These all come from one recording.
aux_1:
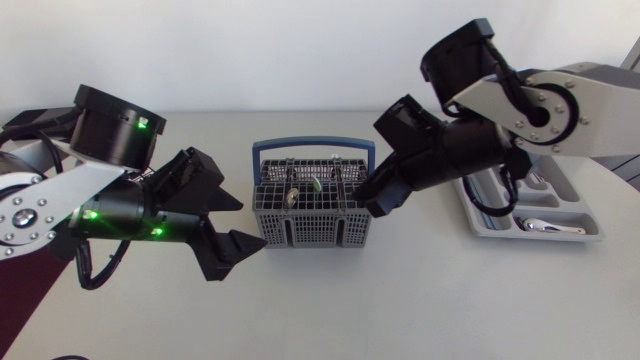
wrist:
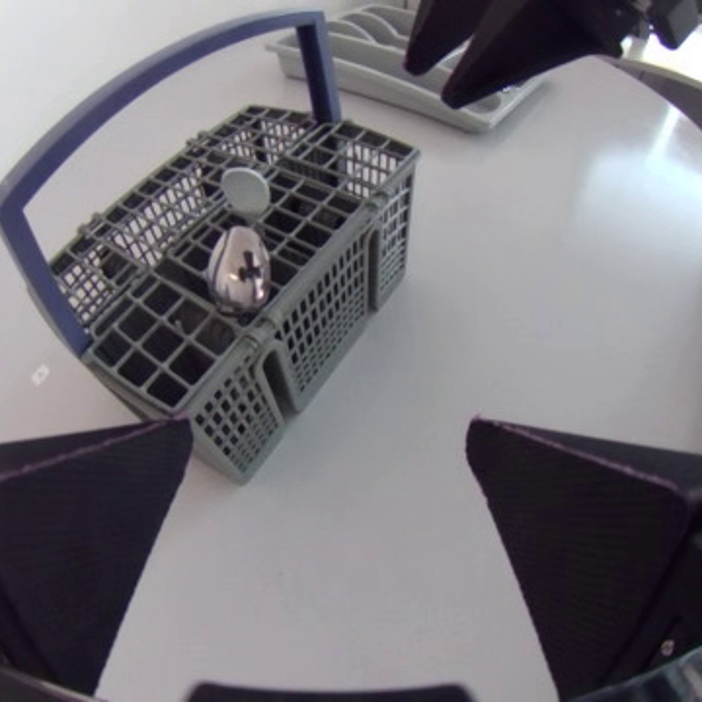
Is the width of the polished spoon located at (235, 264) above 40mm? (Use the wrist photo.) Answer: Nope
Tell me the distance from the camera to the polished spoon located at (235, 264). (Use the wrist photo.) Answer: 188mm
